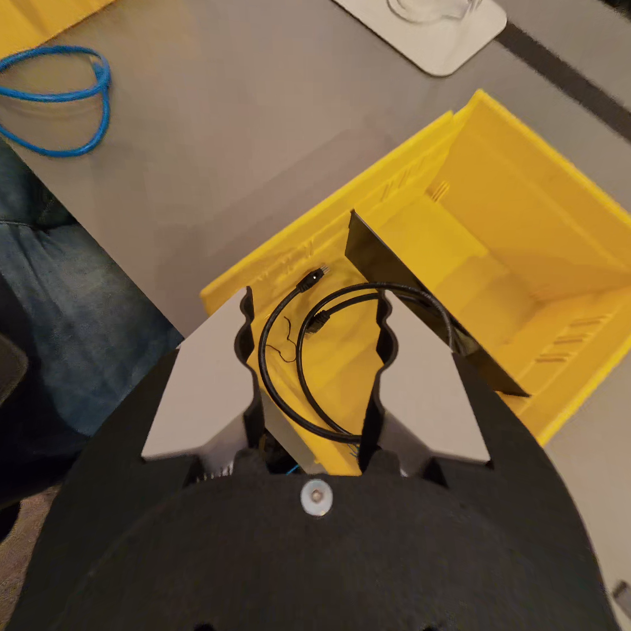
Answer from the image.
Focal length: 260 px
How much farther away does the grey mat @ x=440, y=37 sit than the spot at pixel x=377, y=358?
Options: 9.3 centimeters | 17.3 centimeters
9.3 centimeters
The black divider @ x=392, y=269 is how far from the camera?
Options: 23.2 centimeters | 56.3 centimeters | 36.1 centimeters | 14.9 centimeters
23.2 centimeters
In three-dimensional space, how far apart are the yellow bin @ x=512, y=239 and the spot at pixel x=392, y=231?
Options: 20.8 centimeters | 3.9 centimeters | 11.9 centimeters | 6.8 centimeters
11.9 centimeters
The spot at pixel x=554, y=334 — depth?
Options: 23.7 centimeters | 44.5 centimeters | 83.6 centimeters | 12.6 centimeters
23.7 centimeters
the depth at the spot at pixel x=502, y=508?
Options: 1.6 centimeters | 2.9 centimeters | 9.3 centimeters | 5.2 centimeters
5.2 centimeters
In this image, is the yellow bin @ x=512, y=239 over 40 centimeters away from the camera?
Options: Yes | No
No
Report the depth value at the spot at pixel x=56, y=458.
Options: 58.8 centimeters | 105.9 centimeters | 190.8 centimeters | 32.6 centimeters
32.6 centimeters
